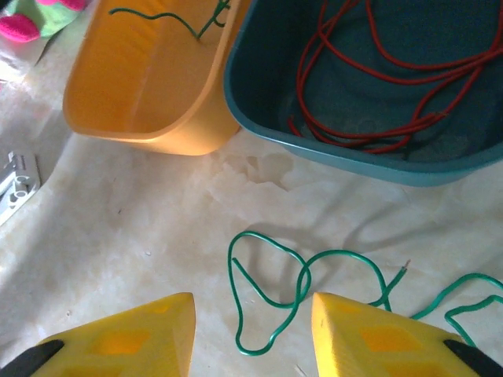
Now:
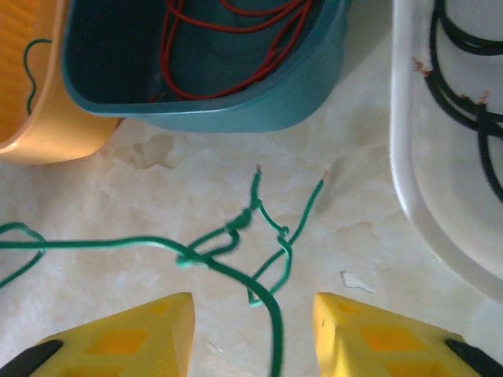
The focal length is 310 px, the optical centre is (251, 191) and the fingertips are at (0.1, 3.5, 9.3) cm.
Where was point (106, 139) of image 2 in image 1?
[222, 144]
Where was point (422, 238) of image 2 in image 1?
out of view
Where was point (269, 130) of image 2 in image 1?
[405, 183]
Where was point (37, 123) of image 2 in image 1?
[186, 123]
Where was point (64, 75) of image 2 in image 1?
[225, 85]
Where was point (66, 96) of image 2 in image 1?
[224, 106]
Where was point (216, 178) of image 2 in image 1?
[334, 212]
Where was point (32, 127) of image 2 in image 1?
[182, 126]
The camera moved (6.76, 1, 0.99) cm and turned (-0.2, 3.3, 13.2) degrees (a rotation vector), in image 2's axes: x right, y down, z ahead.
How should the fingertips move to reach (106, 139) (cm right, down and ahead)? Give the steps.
Match in image 1: (222, 144)
Lens distortion: small
Without the rotation = (222, 144) rotated by (0.2, -3.3, -13.2) degrees = (194, 153)
Disparity in x = 194 − 106 = 88 px
Pixels from centre = 194 − 251 = -57 px
Depth = (focal length × move right − pixels from centre × move ahead) / disparity = (310 × 6.76 − (-57) × 0.99) / 88 = (2095.6 − (-56.43)) / 88 = 2152.03 / 88 = 24.5 cm
Right of the camera ≈ -11.6 cm
Down from the camera ≈ -4.2 cm
Offset = (right, down, depth) − fingertips = (-11.6, -4.2, 24.5) − (0.1, 3.5, 9.3) = (-11.7, -7.7, 15.2) cm
If I closed now, would that point be between the fingertips? no
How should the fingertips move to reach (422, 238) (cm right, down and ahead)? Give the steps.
Match in image 1: out of view, so can't triangulate
Estimated depth ≈ 13.9 cm
Right of the camera = (x − centre x) × depth / focal length = (422 − 251) × 13.9 / 310 = 7.7 cm
Down from the camera = (y − centre y) × depth / focal length = (238 − 191) × 13.9 / 310 = 2.1 cm
Offset = (right, down, depth) − fingertips = (7.7, 2.1, 13.9) − (0.1, 3.5, 9.3) = (7.6, -1.4, 4.6) cm
If I closed now, would that point be between the fingertips? no
